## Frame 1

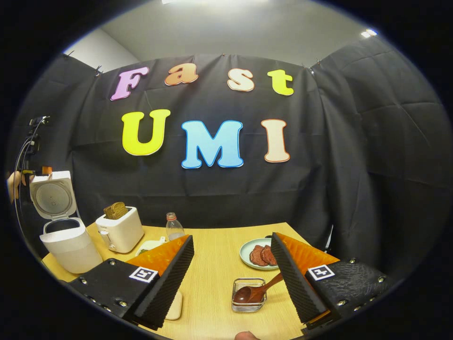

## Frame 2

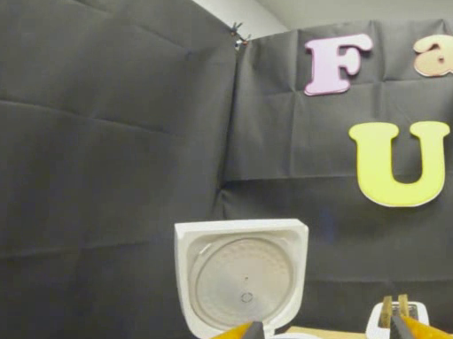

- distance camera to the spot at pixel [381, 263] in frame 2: 77.7 cm
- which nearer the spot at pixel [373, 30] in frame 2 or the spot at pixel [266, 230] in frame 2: The spot at pixel [266, 230] in frame 2
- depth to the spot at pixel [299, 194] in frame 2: 100.8 cm
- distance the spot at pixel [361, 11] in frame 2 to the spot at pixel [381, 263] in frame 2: 300.8 cm
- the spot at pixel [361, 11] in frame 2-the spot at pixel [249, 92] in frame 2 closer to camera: The spot at pixel [249, 92] in frame 2
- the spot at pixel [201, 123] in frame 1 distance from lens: 90.4 cm
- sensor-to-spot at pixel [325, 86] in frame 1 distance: 85.9 cm
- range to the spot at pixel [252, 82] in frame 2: 132.1 cm
